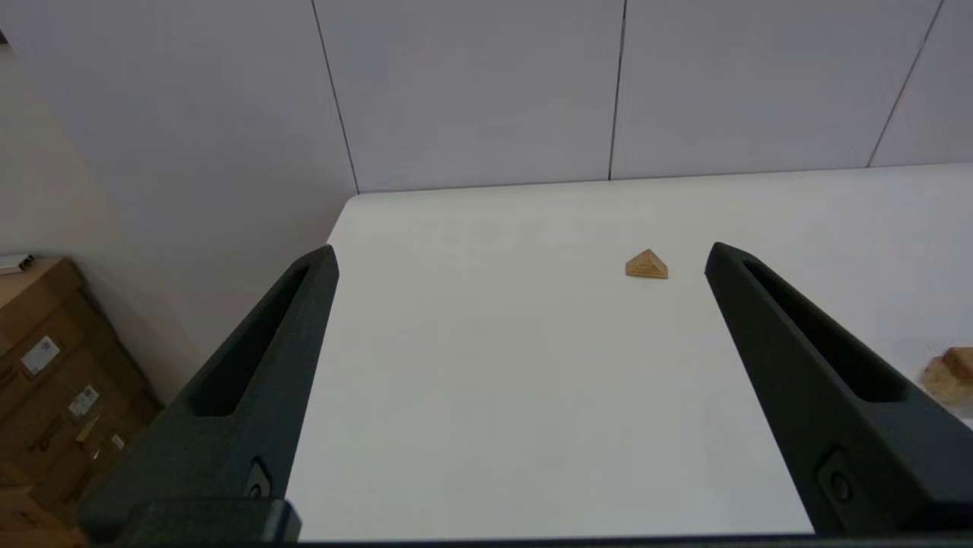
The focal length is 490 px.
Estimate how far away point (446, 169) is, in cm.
74.9
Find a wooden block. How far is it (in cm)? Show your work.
Pixel: (647, 267)
Endpoints: (626, 263), (663, 263)
Span in the image = 663 − 626 = 37 px
Physical span ≈ 4.2 cm
Distance from the camera = focal length × physical span / span in the image = 490 × 4.2 / 37 = 55.6 cm
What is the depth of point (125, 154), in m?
0.74
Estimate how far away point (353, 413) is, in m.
0.44
